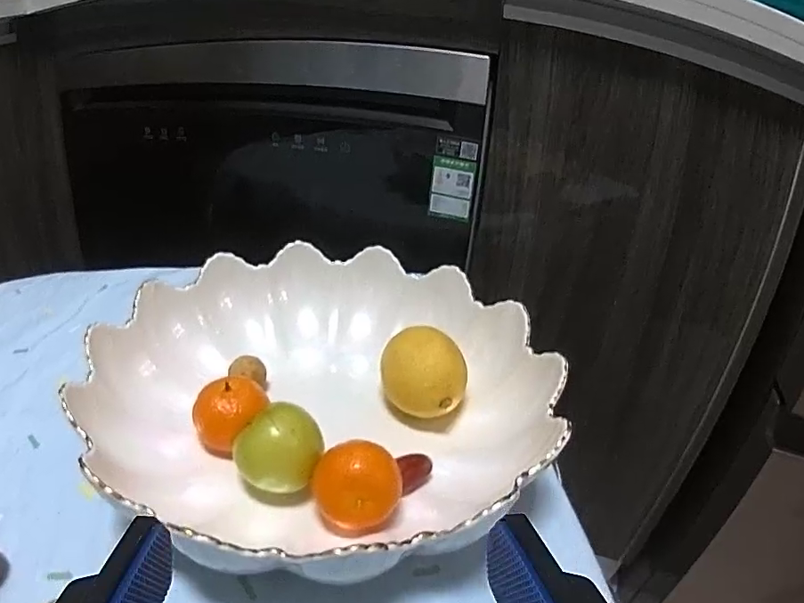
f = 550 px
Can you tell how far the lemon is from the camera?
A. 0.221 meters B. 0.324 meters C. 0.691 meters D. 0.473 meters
B
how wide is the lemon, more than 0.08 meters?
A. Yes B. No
B
